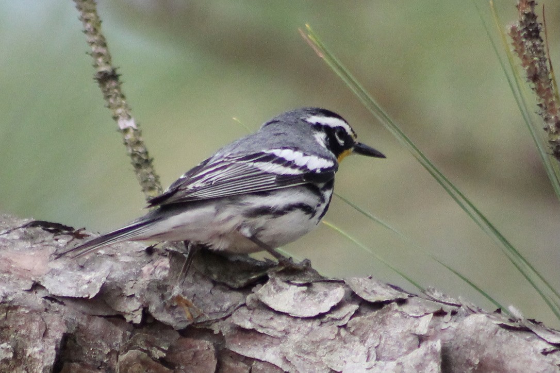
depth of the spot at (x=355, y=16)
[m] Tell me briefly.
The depth at the spot at (x=355, y=16) is 0.356m.

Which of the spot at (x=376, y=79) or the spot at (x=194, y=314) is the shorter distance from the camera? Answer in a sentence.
In this photo, of the spot at (x=376, y=79) and the spot at (x=194, y=314), the one closer to the camera is the spot at (x=194, y=314).

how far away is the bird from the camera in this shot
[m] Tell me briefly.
The depth at the bird is 0.349m.

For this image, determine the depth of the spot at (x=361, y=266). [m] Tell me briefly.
From the lens, the spot at (x=361, y=266) is about 0.372m away.

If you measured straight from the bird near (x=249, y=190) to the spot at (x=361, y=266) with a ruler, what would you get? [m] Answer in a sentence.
In the real scene, the bird near (x=249, y=190) and the spot at (x=361, y=266) are separated by 0.058m, point to point.

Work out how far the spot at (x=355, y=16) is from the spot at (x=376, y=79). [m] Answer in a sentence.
Going straight from the spot at (x=355, y=16) to the spot at (x=376, y=79) covers 0.026m.

